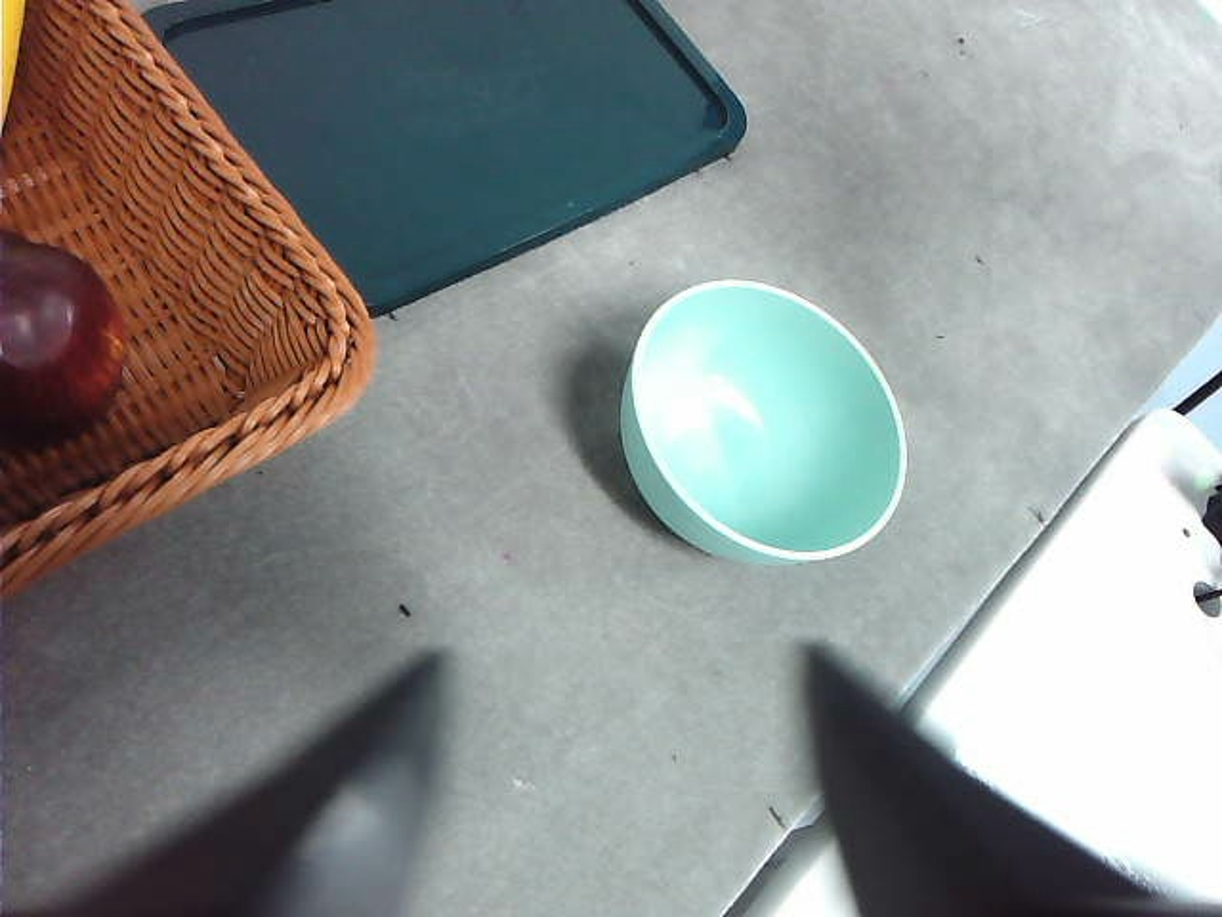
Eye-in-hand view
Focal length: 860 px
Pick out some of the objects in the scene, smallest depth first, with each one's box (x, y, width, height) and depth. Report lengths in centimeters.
dark red apple: [0, 231, 126, 214]; 24.1 cm
brown wicker basket: [0, 0, 374, 594]; 30.1 cm
dark green tray: [147, 0, 600, 315]; 39.3 cm
mint green bowl: [621, 281, 286, 283]; 40.3 cm

